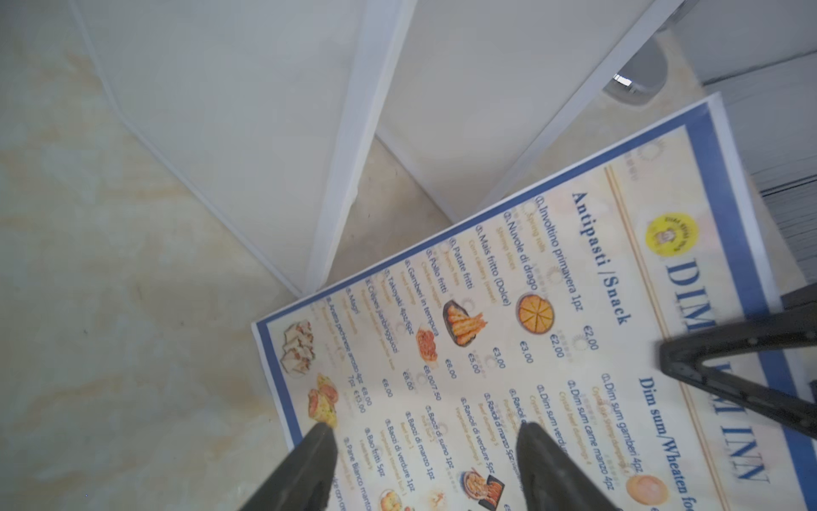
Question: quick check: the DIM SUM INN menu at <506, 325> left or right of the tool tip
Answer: right

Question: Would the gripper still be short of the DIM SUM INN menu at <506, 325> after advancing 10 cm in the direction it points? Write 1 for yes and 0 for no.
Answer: 0

